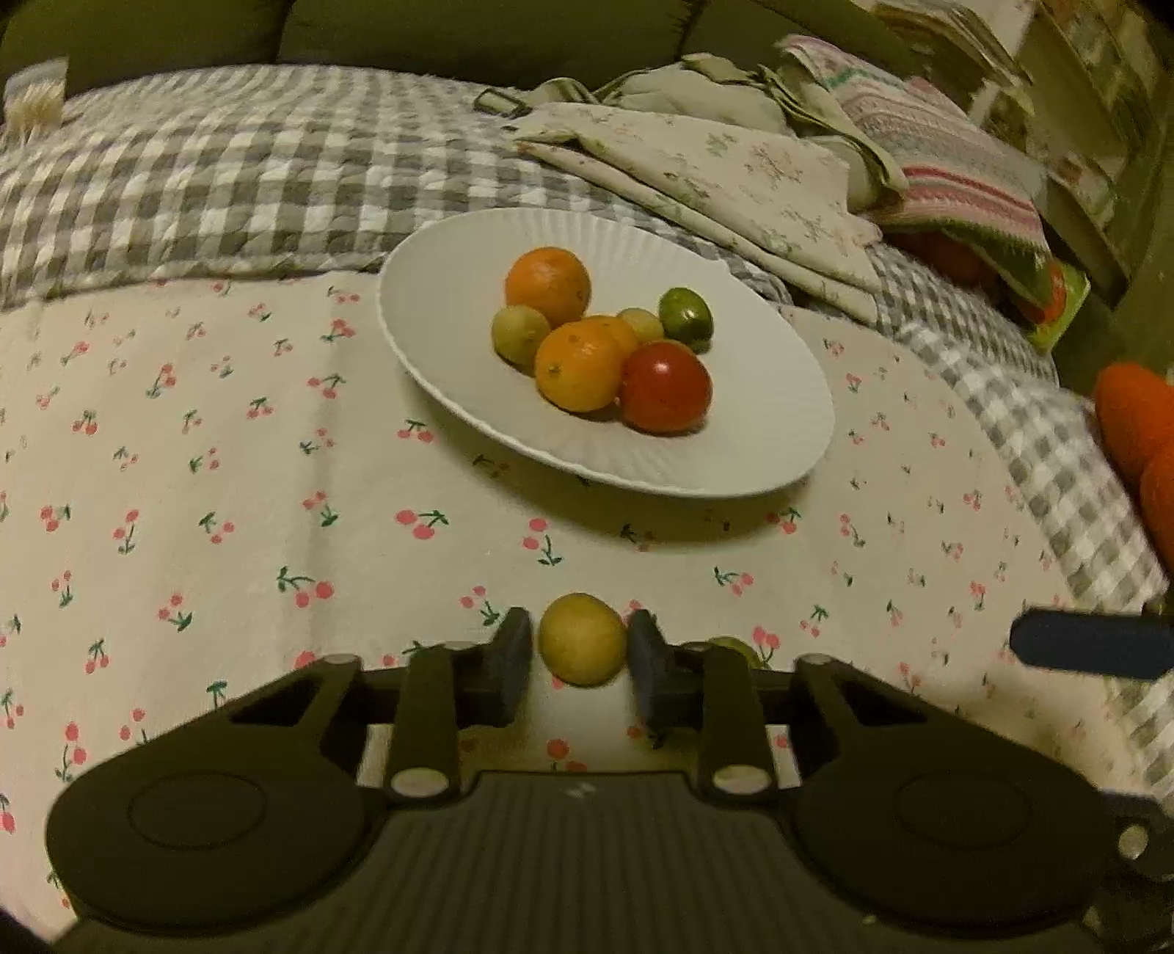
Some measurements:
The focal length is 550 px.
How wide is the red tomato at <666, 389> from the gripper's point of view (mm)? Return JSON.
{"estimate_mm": 37}
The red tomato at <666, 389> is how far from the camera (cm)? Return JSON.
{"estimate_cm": 20.8}
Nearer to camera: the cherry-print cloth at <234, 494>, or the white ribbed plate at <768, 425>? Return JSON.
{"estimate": "cherry-print cloth"}
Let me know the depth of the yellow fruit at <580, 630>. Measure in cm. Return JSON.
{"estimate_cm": 14.3}
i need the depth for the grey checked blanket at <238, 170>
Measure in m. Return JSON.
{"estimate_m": 0.222}
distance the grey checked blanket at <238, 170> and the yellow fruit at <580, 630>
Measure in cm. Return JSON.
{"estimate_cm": 30.0}
